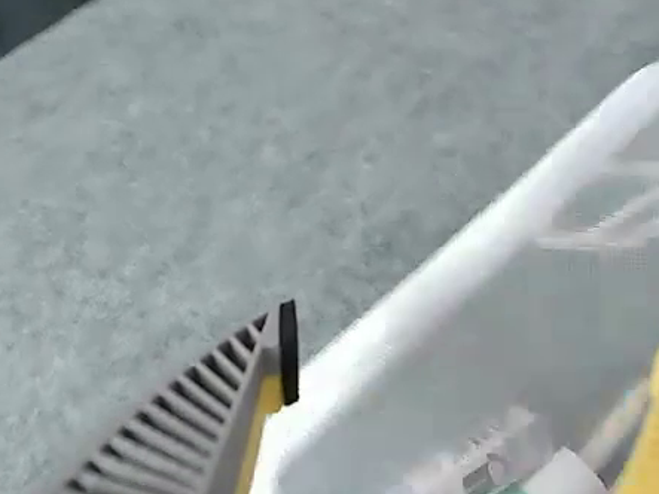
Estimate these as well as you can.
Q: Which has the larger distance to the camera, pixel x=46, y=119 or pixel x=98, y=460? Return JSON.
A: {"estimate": "pixel x=46, y=119"}
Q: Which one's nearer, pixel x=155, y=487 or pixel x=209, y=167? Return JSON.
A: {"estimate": "pixel x=155, y=487"}
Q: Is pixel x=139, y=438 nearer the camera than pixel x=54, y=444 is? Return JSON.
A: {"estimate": true}
